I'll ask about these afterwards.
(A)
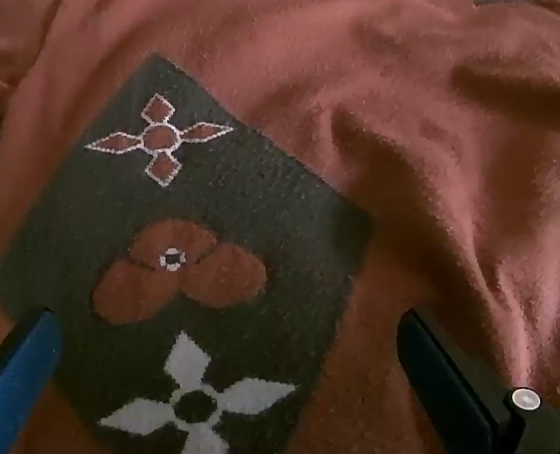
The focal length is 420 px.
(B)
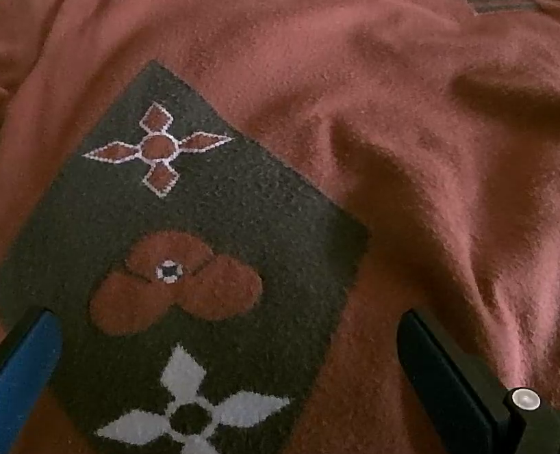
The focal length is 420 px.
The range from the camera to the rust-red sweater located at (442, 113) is 22.7 cm.
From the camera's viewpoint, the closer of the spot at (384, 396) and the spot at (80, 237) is the spot at (384, 396).
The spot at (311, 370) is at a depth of 15.6 cm.
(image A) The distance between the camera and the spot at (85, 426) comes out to 13.6 cm.
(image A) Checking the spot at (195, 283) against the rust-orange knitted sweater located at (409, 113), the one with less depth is the spot at (195, 283).
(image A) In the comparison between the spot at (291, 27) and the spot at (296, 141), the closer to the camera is the spot at (296, 141).
